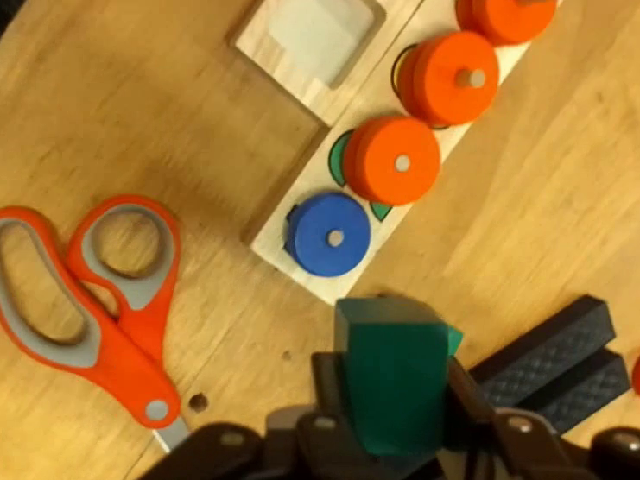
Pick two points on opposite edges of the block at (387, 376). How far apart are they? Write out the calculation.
Real size ~ 2.4 cm
Edges: (345, 376), (445, 376)
Apparent size = 445 - 345 = 100 px
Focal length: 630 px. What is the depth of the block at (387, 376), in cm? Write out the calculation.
Depth = focal length * real size / apparent size = 630 * 2.4 / 100 = 15.1 cm
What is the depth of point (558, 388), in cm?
35.8
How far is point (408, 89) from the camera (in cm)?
26.3
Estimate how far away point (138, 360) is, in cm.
27.5
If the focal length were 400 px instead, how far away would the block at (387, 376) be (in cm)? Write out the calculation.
Depth = focal length * real size / apparent size = 400 * 2.4 / 100 = 9.6 cm
